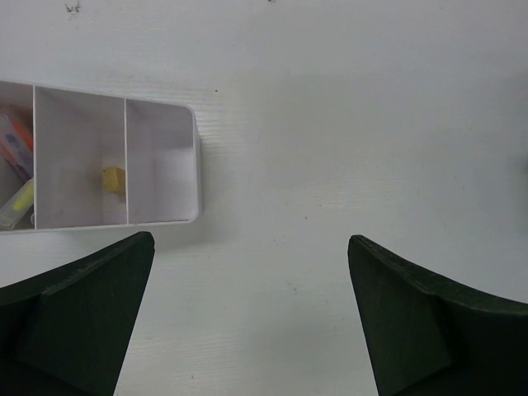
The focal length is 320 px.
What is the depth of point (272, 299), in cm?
32.4
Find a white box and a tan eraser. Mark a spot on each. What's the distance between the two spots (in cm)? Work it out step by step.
White box: pixel (85, 132), depth ≈ 26.3 cm
Tan eraser: pixel (112, 173), depth ≈ 27.9 cm
Offset across the image ≈ 3.6 cm
Depth offset = 27.9 − 26.3 = 1.6 cm
Straight-line distance = √(offset across the image² + depth offset²) = √(3.6² + 1.6²) = 3.9 cm
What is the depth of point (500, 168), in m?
0.358
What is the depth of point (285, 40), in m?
0.339
